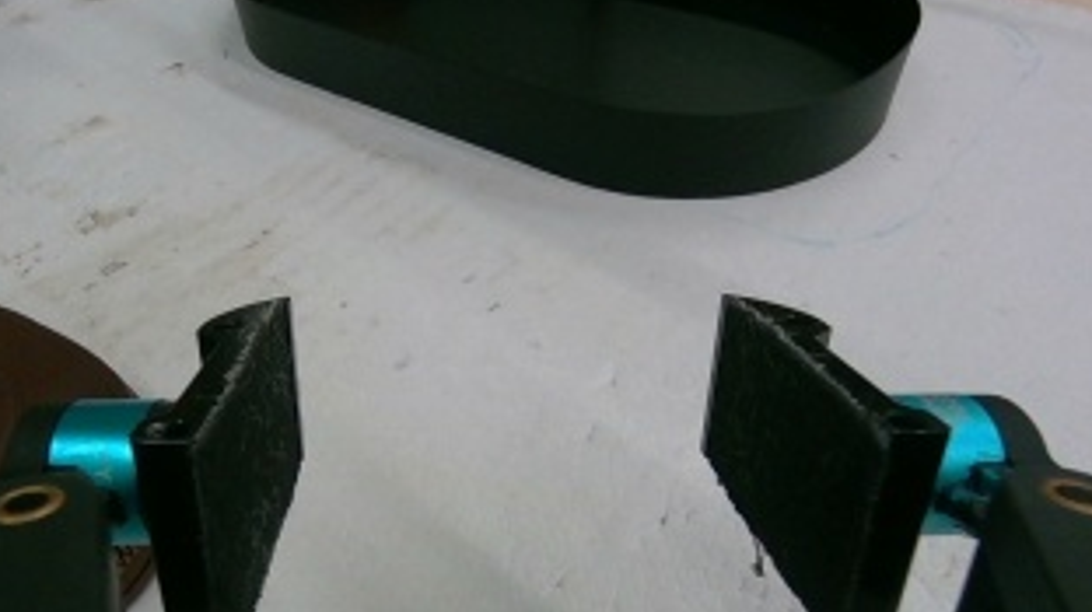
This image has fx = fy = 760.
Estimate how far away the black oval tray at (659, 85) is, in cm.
27.4
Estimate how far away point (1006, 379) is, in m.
0.18
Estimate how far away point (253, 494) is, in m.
0.09
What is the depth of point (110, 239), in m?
0.26
